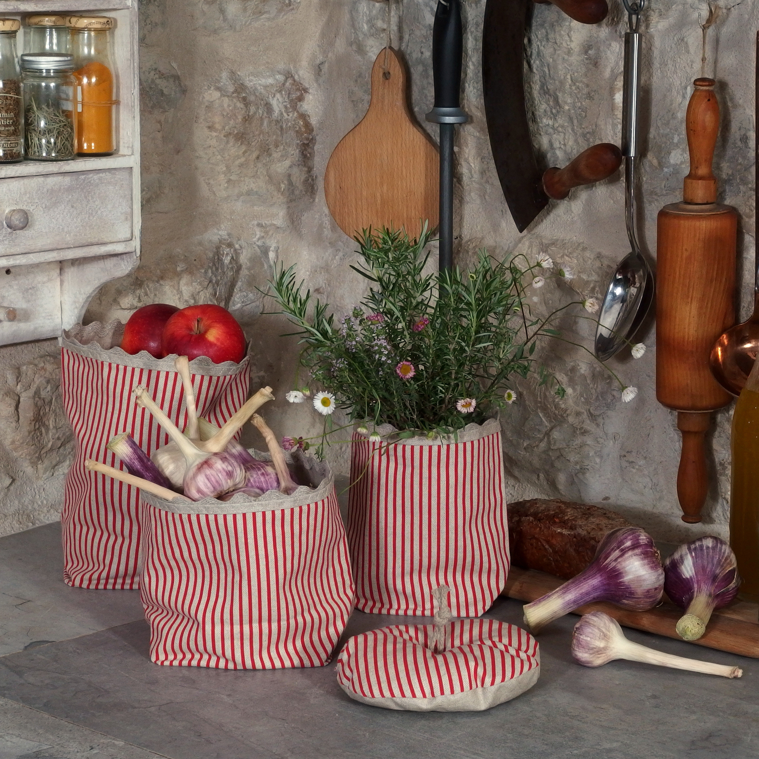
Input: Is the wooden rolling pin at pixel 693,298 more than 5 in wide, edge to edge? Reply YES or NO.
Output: NO.
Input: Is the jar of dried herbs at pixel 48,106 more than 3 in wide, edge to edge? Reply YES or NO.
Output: NO.
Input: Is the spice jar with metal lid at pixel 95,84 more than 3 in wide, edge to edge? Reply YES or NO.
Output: NO.
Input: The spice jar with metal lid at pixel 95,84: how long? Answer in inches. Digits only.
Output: 5.2
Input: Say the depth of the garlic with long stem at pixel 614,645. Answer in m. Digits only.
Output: 1.528
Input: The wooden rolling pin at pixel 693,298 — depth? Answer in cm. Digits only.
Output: 164.6
